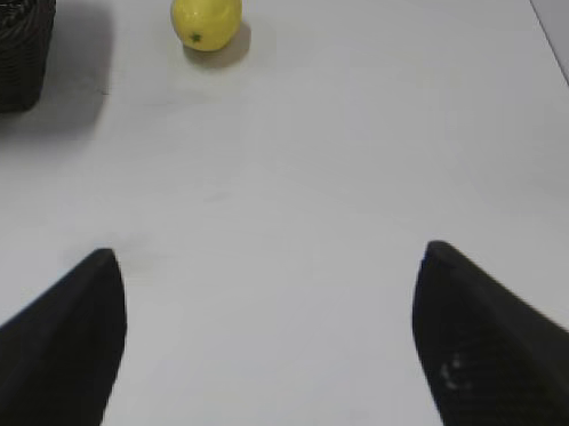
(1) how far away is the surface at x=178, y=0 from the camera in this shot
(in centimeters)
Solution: Close to 45.0 cm.
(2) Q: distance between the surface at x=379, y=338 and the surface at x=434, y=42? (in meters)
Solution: About 0.295 m, straight-line.
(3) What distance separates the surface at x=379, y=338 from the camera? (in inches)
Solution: The depth is 13.9 in.
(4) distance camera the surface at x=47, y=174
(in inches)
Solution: I'd say 16.0 in.
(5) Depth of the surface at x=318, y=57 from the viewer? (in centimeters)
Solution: I'd say 49.3 cm.
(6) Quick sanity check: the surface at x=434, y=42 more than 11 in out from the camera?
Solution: Yes
